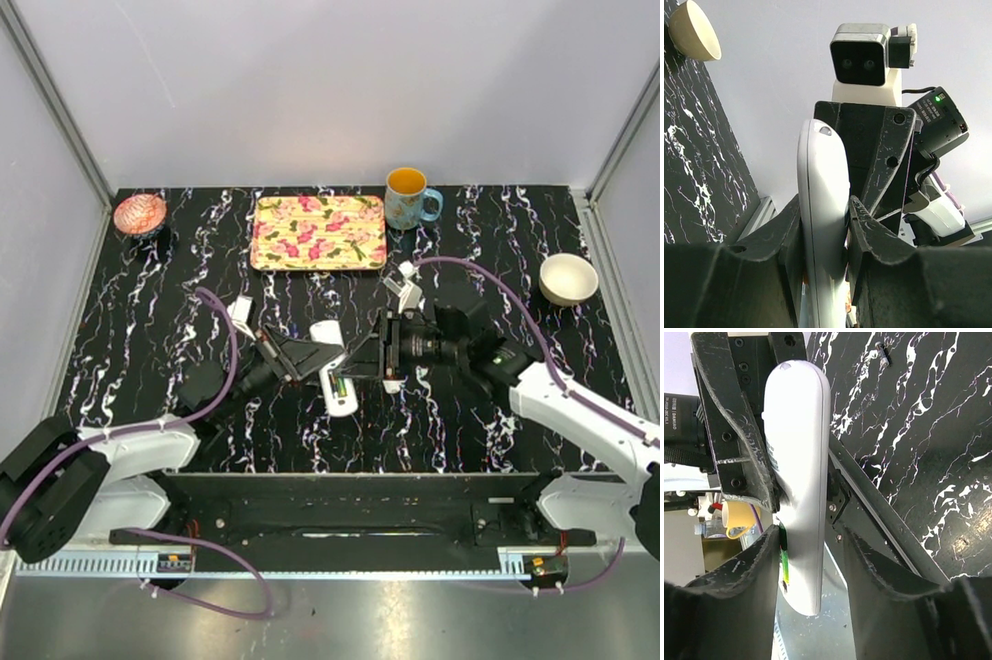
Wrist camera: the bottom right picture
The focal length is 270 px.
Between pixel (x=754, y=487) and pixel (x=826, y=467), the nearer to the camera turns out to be pixel (x=826, y=467).
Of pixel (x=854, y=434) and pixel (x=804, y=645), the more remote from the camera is pixel (x=804, y=645).
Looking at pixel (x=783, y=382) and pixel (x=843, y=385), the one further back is pixel (x=843, y=385).
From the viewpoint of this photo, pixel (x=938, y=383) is 33.0 cm away.
